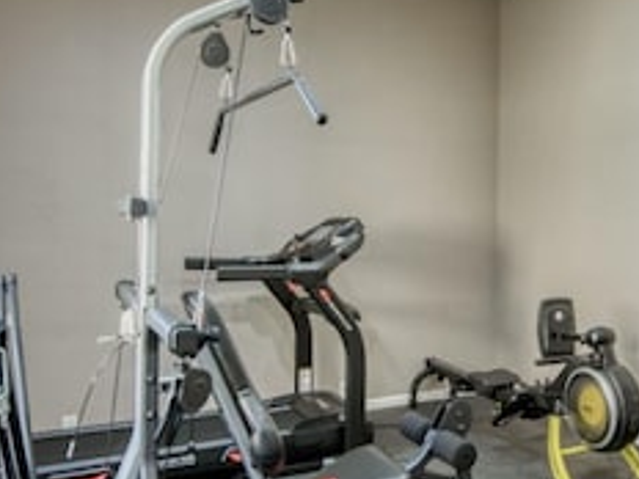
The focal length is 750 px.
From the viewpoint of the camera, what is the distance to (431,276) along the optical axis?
5.31 m

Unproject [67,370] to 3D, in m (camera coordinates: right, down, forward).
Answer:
(-1.35, 0.74, 4.40)

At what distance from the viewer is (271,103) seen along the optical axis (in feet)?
16.0

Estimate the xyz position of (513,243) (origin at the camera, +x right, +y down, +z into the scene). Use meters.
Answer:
(1.44, 0.04, 5.33)

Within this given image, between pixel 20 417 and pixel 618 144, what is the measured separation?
3628 millimetres

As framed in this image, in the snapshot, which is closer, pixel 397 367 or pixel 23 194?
pixel 23 194

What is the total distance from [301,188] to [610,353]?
230 centimetres

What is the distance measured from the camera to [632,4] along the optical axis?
428 centimetres

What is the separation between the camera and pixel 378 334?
16.9 feet

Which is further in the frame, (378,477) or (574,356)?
(574,356)

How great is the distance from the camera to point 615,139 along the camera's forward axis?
439 cm

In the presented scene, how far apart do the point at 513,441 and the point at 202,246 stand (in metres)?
2.22

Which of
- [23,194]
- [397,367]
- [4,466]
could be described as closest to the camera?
[4,466]

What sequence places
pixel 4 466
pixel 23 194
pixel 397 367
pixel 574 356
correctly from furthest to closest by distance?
pixel 397 367 → pixel 23 194 → pixel 574 356 → pixel 4 466

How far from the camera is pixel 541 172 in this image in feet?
16.6

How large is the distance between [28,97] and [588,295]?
3.43 meters

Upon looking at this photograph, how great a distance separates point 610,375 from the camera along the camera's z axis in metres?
3.21

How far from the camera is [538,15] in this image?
16.8 feet

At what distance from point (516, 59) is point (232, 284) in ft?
8.45

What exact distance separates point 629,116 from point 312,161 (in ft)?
6.54

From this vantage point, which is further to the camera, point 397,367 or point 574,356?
point 397,367

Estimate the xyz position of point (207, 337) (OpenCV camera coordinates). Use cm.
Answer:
(-26, 25, 195)

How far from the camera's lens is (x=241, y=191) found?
4.81 m
